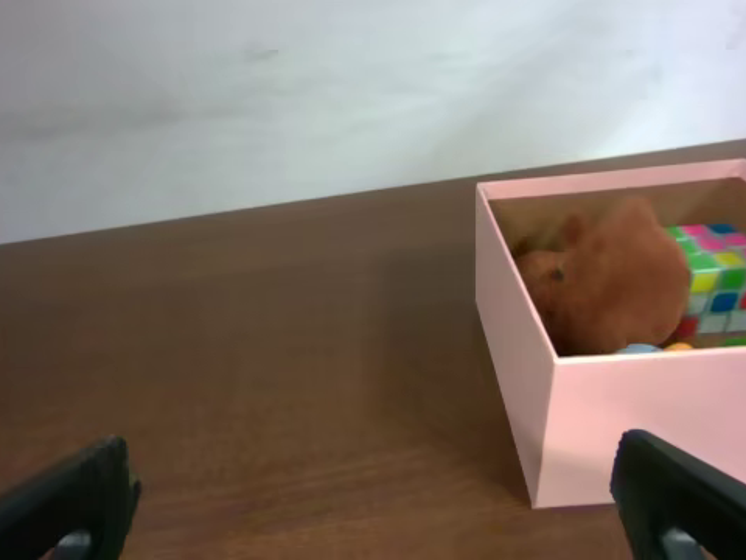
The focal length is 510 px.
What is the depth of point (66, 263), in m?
0.532
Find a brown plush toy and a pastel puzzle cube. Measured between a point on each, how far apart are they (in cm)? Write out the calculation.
Brown plush toy: pixel (606, 285), depth: about 29.5 cm
Pastel puzzle cube: pixel (731, 265), depth: about 31.9 cm
Difference across the image: about 9.2 cm
Depth difference = 31.9 - 29.5 = 2.4 cm
Distance = sqrt(difference across the image^2 + depth difference^2) = sqrt(9.2^2 + 2.4^2) = 9.5 cm
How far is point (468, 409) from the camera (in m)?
0.315
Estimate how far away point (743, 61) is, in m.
0.591
